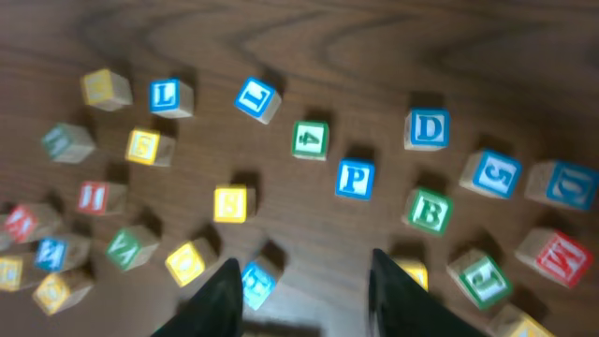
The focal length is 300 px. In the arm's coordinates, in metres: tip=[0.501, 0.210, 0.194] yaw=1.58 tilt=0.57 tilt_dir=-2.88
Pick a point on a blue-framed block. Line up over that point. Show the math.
Blue-framed block: pixel (357, 172)
Going straight down, the gripper lands at: (329, 228)
Gap right in the picture ~ 0.025 m
Gap up in the picture ~ 0.050 m
Picture right, in the arm's axes = (cos(yaw), sin(yaw)) = (cos(1.58), sin(1.58)) = (-0.009, 1.000)
Picture up, in the arm's axes = (-sin(yaw), cos(yaw)) = (-1.000, -0.009)
Move = gap right * picture right + gap up * picture up = 0.025 * (-0.009, 1.000) + 0.050 * (-1.000, -0.009) = (-0.050, 0.025) m
New position = tip + move = (0.501, 0.210) + (-0.050, 0.025) = (0.451, 0.235) m
Distance to move = sqrt((-0.050)**2 + 0.025**2) = 0.056 m
Already lined up (within 0.02 m)? 0.056 >= 0.02, so no
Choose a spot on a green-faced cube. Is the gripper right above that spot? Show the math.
Green-faced cube: pixel (311, 131)
Going straight down, the gripper lands at: (329, 228)
Gap right in the picture ~ -0.014 m
Gap up in the picture ~ 0.087 m
Picture right, in the arm's axes = (cos(yaw), sin(yaw)) = (cos(1.58), sin(1.58)) = (-0.009, 1.000)
Picture up, in the arm's axes = (-sin(yaw), cos(yaw)) = (-1.000, -0.009)
Move = gap right * picture right + gap up * picture up = -0.014 * (-0.009, 1.000) + 0.087 * (-1.000, -0.009) = (-0.087, -0.015) m
New position = tip + move = (0.501, 0.210) + (-0.087, -0.015) = (0.414, 0.195) m
Distance to move = sqrt((-0.087)**2 + (-0.015)**2) = 0.088 m
Lined up (within 0.02 m)? 0.088 >= 0.02, so no
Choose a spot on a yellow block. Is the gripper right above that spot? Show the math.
Yellow block: pixel (183, 262)
Going straight down, the gripper lands at: (329, 228)
Gap right in the picture ~ -0.132 m
Gap up in the picture ~ -0.032 m
Picture right, in the arm's axes = (cos(yaw), sin(yaw)) = (cos(1.58), sin(1.58)) = (-0.009, 1.000)
Picture up, in the arm's axes = (-sin(yaw), cos(yaw)) = (-1.000, -0.009)
Move = gap right * picture right + gap up * picture up = -0.132 * (-0.009, 1.000) + (-0.032) * (-1.000, -0.009) = (0.033, -0.132) m
New position = tip + move = (0.501, 0.210) + (0.033, -0.132) = (0.534, 0.078) m
Distance to move = sqrt(0.033**2 + (-0.132)**2) = 0.136 m
Lined up (within 0.02 m)? 0.136 >= 0.02, so no
